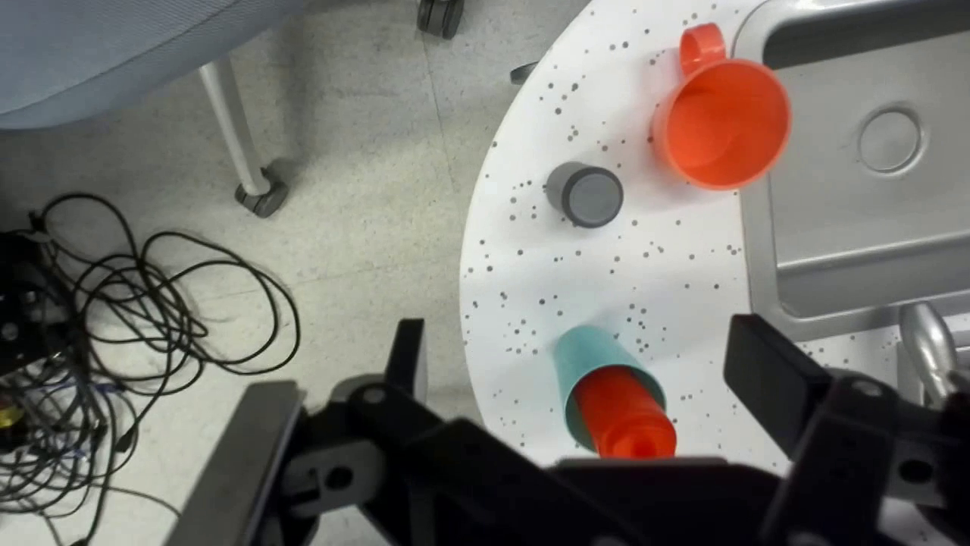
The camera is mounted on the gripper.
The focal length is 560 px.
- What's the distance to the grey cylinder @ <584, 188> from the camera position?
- About 9.4 inches from the camera.
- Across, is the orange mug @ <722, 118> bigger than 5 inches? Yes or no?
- No.
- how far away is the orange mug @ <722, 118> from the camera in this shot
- It's roughly 11.0 inches from the lens.
